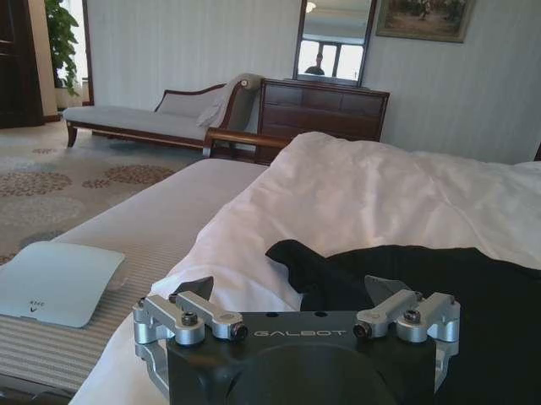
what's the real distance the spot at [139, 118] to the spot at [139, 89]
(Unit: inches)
29.3 in
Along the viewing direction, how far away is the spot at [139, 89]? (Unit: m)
3.764 m
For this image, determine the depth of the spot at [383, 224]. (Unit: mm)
635 mm
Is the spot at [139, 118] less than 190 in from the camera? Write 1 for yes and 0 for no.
1
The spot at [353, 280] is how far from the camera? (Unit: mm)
397 mm
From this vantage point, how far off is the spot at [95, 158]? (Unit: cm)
307.4 cm
